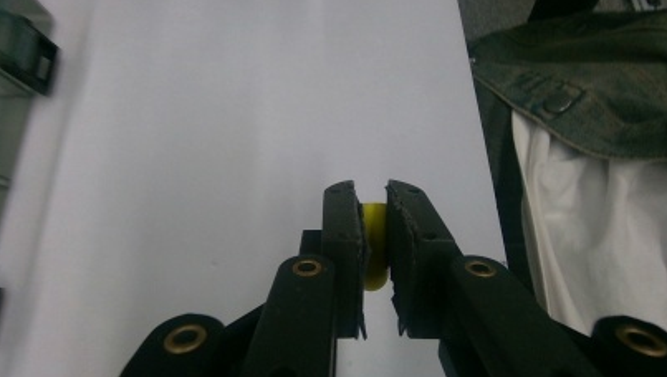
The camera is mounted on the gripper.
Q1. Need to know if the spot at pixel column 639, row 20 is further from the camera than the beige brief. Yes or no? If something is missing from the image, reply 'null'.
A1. null

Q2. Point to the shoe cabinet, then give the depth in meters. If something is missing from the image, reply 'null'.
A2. null

